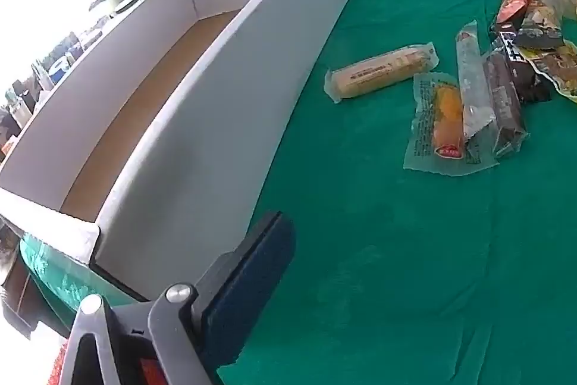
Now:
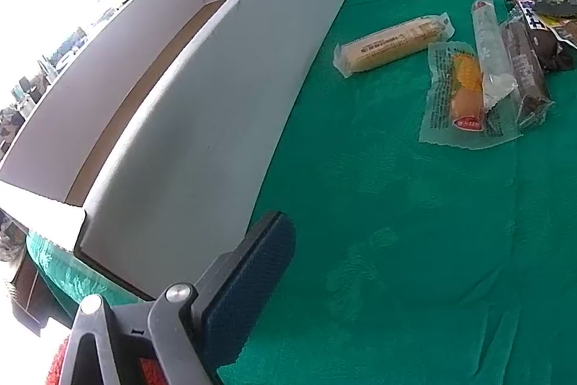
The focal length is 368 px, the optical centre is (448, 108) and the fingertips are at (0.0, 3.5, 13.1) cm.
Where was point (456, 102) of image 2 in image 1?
[438, 132]
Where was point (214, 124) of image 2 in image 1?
[215, 145]
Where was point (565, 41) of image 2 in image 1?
[543, 74]
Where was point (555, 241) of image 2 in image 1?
[526, 261]
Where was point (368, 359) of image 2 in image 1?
[355, 364]
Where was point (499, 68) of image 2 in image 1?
[479, 100]
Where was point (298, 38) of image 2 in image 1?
[291, 63]
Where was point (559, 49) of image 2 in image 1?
[536, 81]
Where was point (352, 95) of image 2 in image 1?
[341, 120]
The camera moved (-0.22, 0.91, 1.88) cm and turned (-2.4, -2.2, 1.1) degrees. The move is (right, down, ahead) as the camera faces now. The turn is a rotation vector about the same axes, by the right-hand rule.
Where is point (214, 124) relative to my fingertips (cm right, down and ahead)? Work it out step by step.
Same point in image 1: (215, 145)
Lens distortion: too large to triangulate
Estimated depth ≈ 18.2 cm
Right of the camera ≈ -13.6 cm
Down from the camera ≈ 0.9 cm
Offset = (right, down, depth) - fingertips = (-13.6, 0.9, 18.2) - (0.0, 3.5, 13.1) = (-13.6, -2.6, 5.1) cm
Is that point where the fingertips would close? no
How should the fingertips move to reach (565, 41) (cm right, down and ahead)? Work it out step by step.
Same point in image 1: (543, 74)
Lens distortion: too large to triangulate
Estimated depth ≈ 25.6 cm
Right of the camera ≈ 8.6 cm
Down from the camera ≈ -4.9 cm
Offset = (right, down, depth) - fingertips = (8.6, -4.9, 25.6) - (0.0, 3.5, 13.1) = (8.6, -8.4, 12.5) cm
Is that point where the fingertips would close? no
